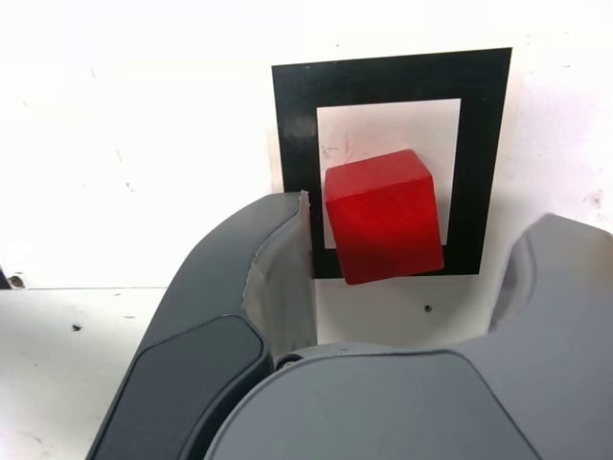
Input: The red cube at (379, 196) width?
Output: approximately 3.9 cm
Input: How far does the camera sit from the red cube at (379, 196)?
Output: approximately 13.7 cm
